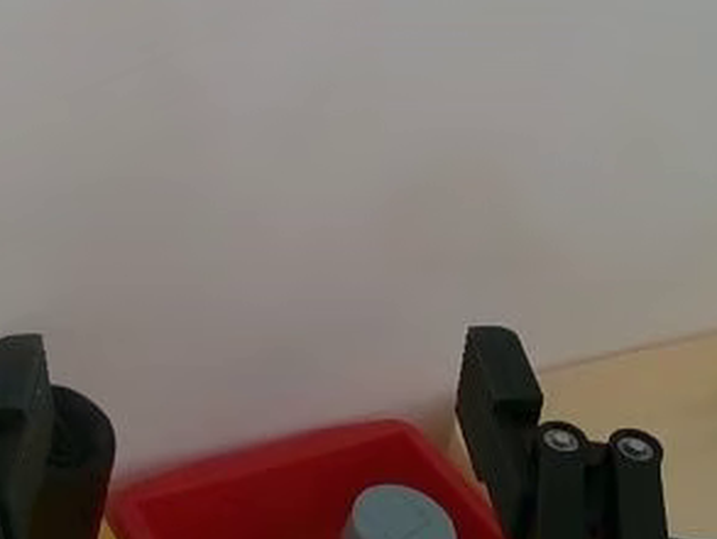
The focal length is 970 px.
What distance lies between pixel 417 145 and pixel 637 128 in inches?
5.92

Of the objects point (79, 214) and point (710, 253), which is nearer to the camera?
point (79, 214)

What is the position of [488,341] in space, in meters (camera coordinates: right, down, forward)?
(0.023, 0.013, 0.180)

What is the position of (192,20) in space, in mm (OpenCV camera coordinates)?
(-61, -91, 349)

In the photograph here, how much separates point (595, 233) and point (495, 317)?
7.5cm

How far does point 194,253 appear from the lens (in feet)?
1.339

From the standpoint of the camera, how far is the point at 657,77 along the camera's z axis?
52.2cm

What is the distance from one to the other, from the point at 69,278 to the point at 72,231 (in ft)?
0.074

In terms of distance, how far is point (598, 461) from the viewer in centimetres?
16.2

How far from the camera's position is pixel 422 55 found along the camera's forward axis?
0.421 meters

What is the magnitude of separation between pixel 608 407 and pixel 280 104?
37.7cm

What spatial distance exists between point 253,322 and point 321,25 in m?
0.142

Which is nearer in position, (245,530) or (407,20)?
(407,20)

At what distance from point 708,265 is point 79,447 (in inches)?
18.49

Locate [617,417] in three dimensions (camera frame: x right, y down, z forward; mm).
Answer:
(174, 101, 684)

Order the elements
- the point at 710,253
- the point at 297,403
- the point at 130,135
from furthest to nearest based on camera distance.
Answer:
the point at 710,253 > the point at 297,403 > the point at 130,135

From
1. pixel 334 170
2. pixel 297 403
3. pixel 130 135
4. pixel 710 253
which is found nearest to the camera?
pixel 130 135

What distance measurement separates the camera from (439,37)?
42.2cm

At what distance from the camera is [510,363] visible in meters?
0.176

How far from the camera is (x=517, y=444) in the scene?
0.166 metres

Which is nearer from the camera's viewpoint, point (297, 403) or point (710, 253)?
point (297, 403)

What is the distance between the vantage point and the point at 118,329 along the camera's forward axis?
411 millimetres

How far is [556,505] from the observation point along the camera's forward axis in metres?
0.154
